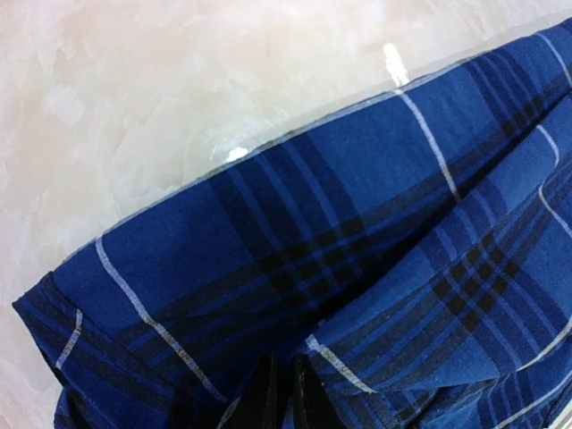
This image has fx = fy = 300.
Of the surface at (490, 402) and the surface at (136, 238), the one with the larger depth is the surface at (490, 402).
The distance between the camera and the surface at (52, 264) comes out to 10 cm.
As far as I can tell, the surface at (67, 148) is 10 cm from the camera.
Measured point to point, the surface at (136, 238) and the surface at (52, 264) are 5 cm apart.
